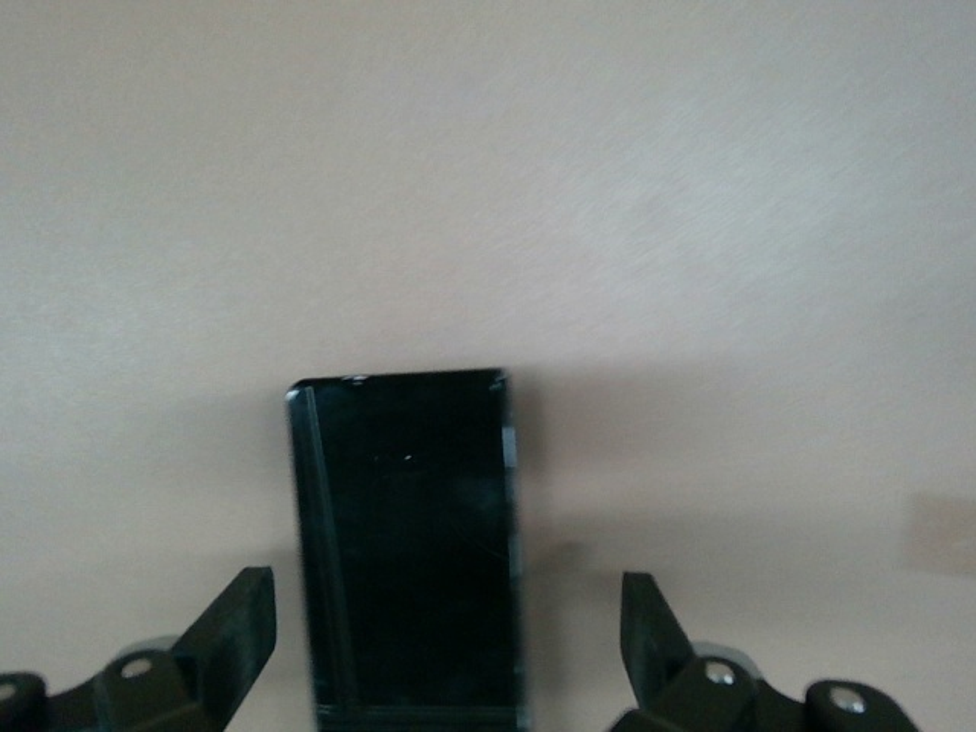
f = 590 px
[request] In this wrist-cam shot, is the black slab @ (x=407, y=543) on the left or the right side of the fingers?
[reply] left
